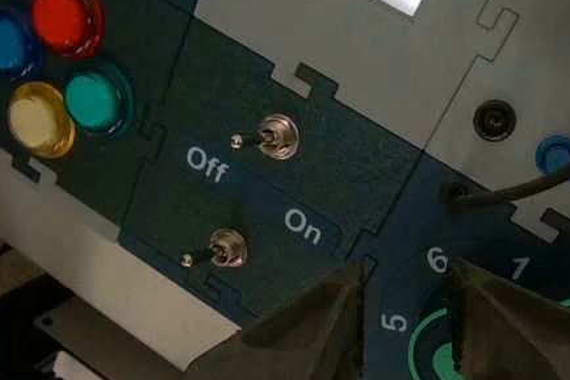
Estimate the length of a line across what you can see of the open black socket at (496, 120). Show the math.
Real size ≈ 1.4 cm
Endpoints: (473, 120), (516, 120)
Size in pixels = 516 - 473 = 43 px
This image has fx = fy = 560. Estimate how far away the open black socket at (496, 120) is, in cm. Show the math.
Depth = focal length · real size / size in pixels = 560 · 1.4 / 43 = 18.2 cm
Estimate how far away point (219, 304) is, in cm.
24.0
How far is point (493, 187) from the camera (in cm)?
19.0
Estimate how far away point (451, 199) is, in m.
0.196
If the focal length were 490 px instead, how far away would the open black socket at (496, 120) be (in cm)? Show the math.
Depth = focal length · real size / size in pixels = 490 · 1.4 / 43 = 16.0 cm
